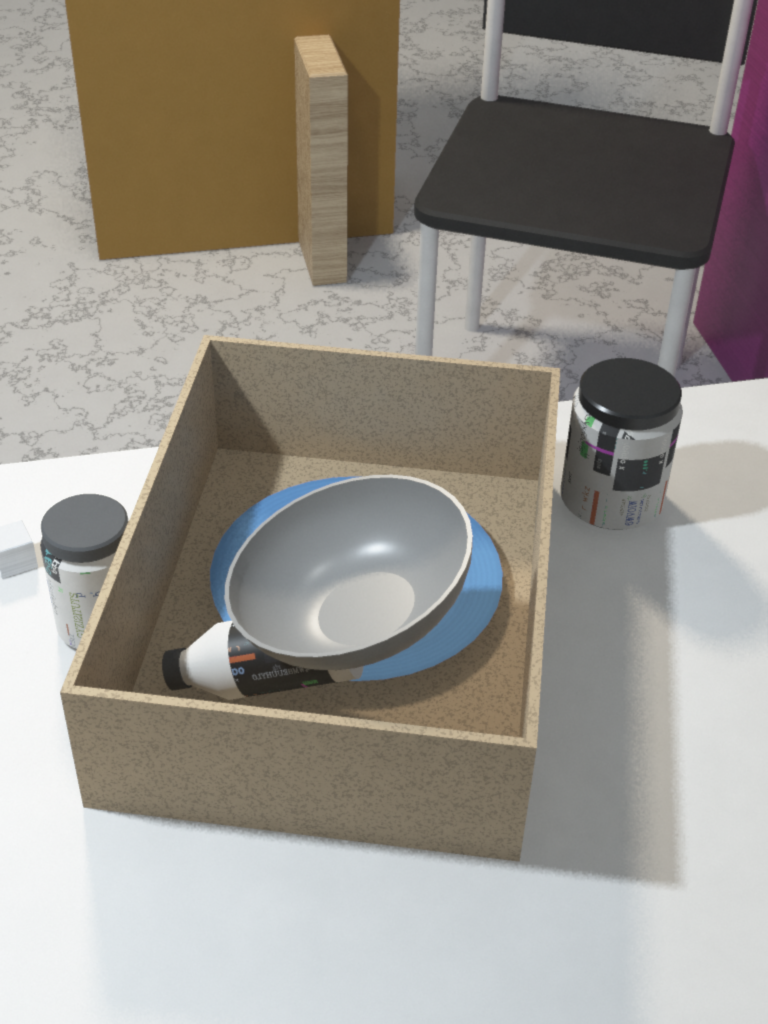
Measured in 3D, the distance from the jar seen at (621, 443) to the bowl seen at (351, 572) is 26 cm.
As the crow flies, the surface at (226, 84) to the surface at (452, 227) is 77 cm.
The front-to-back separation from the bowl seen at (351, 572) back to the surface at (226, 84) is 158 cm.
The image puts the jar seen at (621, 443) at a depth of 111 cm.
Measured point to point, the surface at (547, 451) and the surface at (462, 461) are 16 cm apart.
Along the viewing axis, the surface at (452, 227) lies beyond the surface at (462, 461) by 82 cm.
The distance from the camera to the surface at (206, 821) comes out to 94 cm.
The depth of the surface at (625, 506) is 115 cm.
